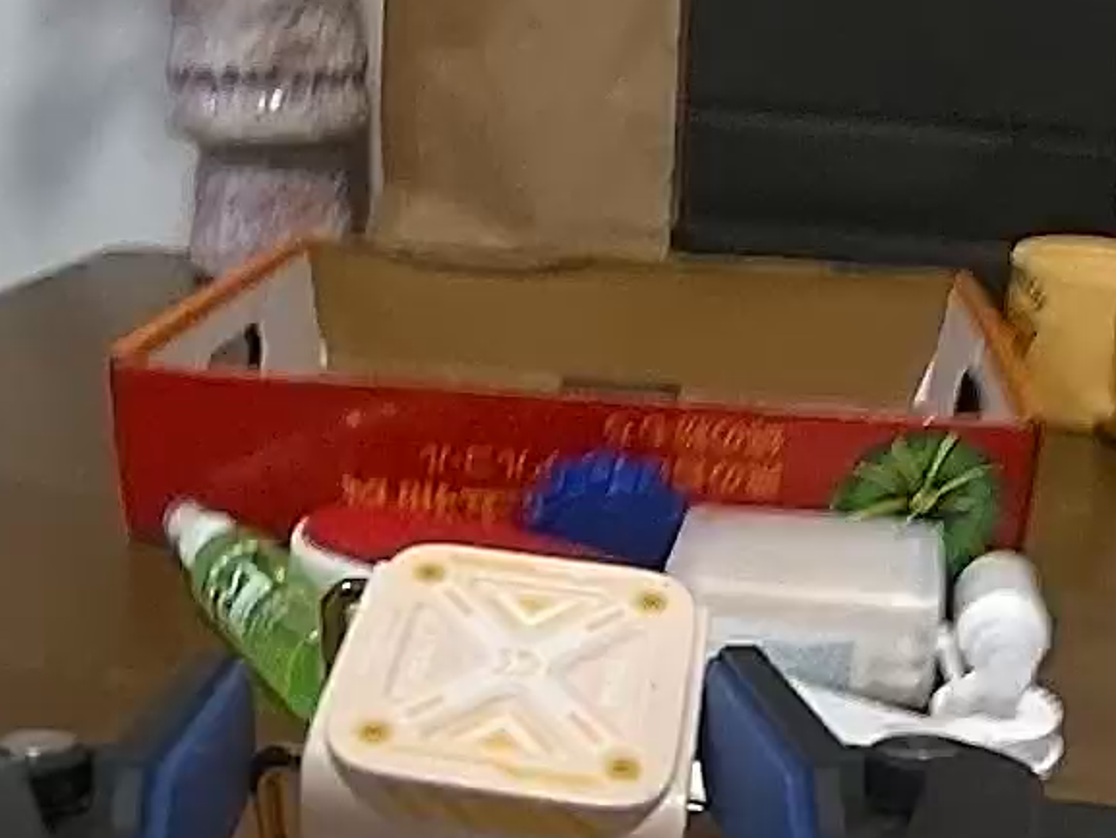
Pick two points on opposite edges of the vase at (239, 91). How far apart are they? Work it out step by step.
Physical size ≈ 12.6 cm
Endpoints: (171, 94), (366, 87)
Size in pixels = √((366 − 171)² + (94 − 87)²) = 195 px
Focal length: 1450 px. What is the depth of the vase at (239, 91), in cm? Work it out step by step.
Distance = focal length × physical size / size in pixels = 1450 × 12.6 / 195 = 93.7 cm
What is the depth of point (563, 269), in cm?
70.5
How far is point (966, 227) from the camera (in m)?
0.78
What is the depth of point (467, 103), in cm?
90.7
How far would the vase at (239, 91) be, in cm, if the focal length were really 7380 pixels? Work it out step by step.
Distance = focal length × physical size / size in pixels = 7380 × 12.6 / 195 = 476.9 cm
